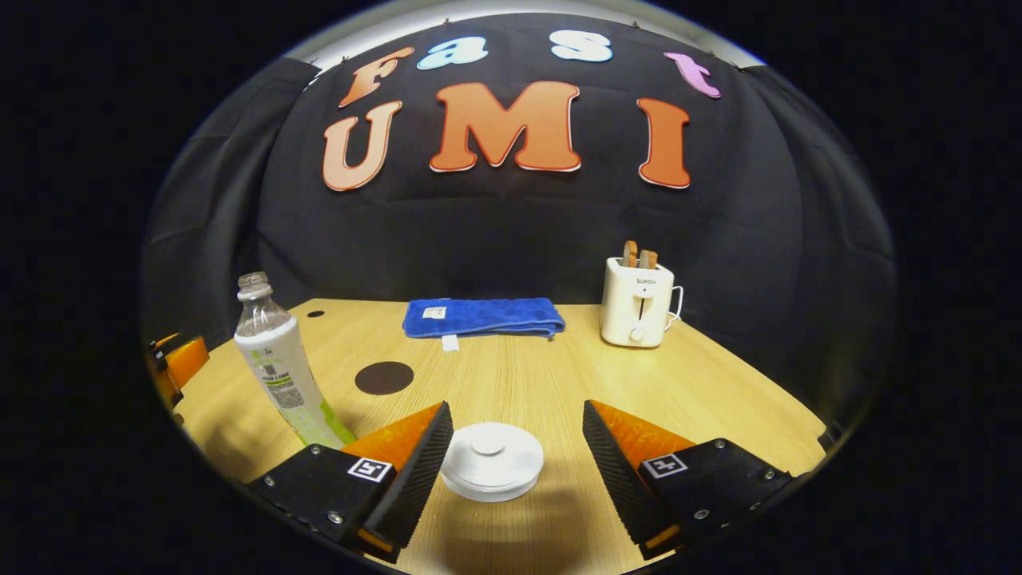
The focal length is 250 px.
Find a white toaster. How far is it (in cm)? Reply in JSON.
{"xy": [638, 302], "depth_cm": 42.0}
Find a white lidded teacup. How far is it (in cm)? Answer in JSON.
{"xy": [491, 461], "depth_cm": 13.7}
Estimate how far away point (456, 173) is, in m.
0.548
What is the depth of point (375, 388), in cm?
29.7
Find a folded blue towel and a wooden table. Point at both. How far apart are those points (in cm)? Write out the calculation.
Folded blue towel: pixel (479, 318), depth ~ 53.5 cm
Wooden table: pixel (519, 383), depth ~ 34.3 cm
Gap across the image ~ 11.8 cm
Depth gap = 53.5 - 34.3 = 19.2 cm
Distance = sqrt(gap across the image**2 + depth gap**2) = sqrt(11.8**2 + 19.2**2) = 22.5 cm
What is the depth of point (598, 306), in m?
0.688
